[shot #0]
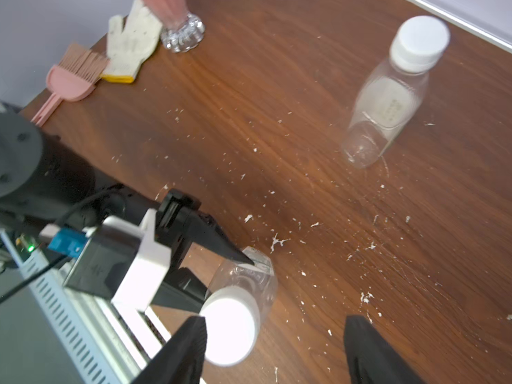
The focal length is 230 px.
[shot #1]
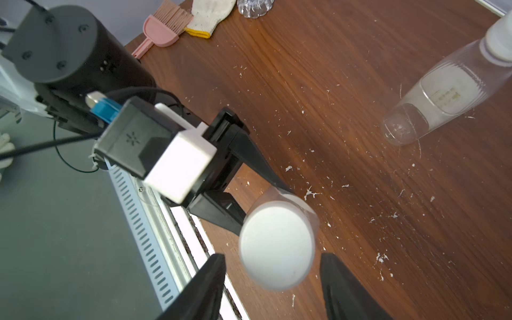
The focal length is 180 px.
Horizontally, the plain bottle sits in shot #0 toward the right.
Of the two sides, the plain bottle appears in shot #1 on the right.
